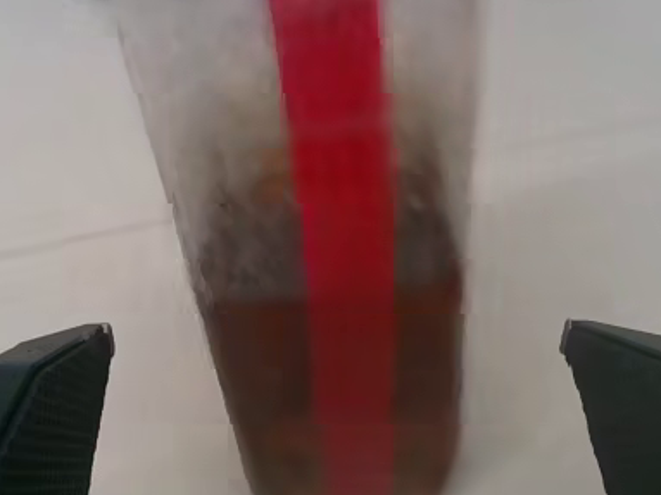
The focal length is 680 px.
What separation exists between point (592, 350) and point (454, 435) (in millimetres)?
47

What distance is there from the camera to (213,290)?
0.344ft

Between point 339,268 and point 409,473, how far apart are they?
0.054 metres

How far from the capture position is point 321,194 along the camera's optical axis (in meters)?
0.094

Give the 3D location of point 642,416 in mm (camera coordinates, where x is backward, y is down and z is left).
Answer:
(-82, 20, -37)

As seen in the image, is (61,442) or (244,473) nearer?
(61,442)

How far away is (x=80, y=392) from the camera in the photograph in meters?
0.083

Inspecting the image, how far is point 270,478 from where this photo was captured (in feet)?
0.425

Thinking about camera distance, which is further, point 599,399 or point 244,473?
point 244,473

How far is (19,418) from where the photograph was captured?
0.066 meters

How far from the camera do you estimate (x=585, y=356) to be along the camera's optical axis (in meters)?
0.097

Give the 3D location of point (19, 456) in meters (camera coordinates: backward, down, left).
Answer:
(-0.064, 0.021, 0.031)

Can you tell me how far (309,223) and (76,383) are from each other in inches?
1.49

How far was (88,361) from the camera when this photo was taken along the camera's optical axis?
0.088 m

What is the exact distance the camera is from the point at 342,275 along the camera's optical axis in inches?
3.95

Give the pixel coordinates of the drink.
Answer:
(327, 392)

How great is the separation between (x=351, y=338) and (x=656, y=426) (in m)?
0.045
